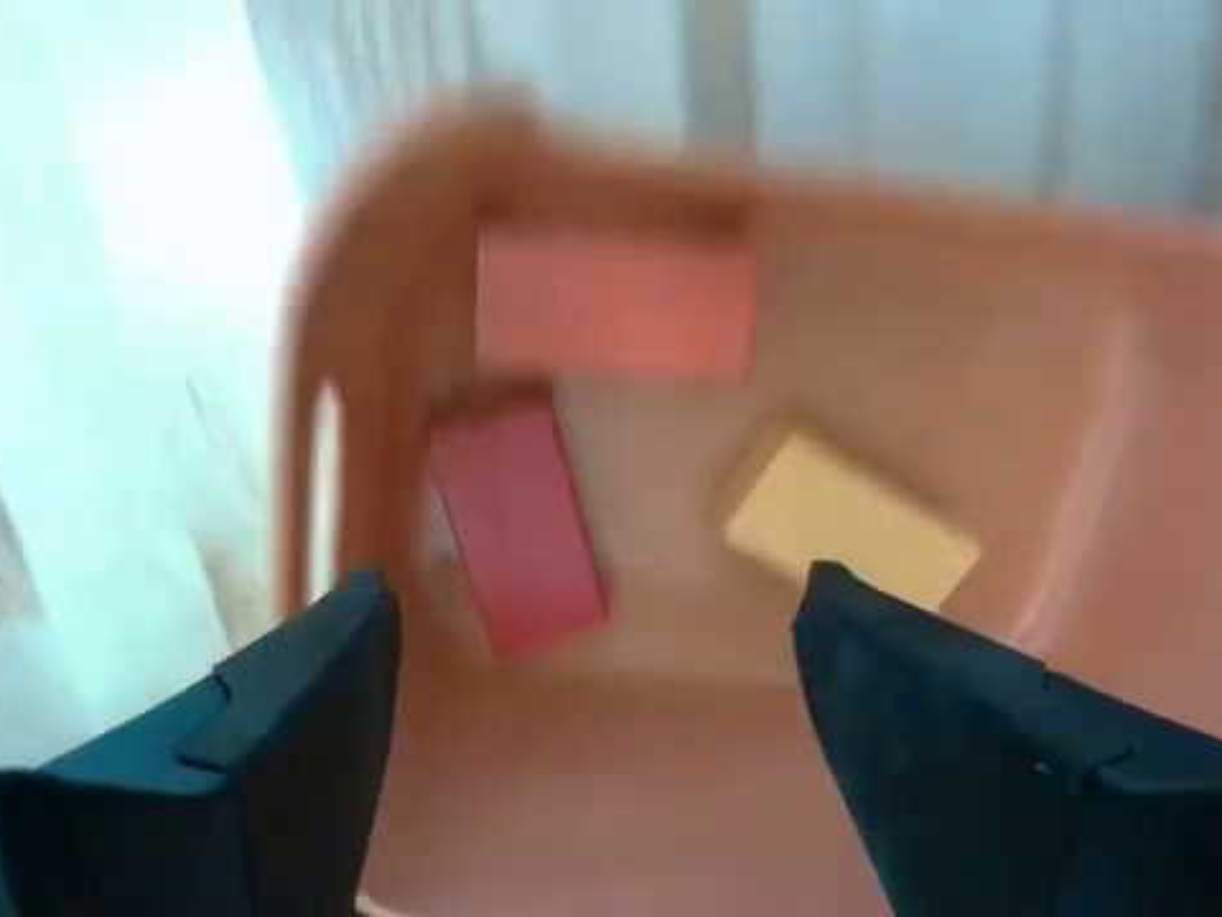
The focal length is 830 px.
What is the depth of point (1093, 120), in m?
0.19
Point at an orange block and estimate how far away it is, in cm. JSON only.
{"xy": [599, 304], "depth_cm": 18.2}
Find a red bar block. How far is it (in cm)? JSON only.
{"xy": [502, 475], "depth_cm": 19.7}
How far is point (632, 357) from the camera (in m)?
0.19
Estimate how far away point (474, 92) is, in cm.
17.8
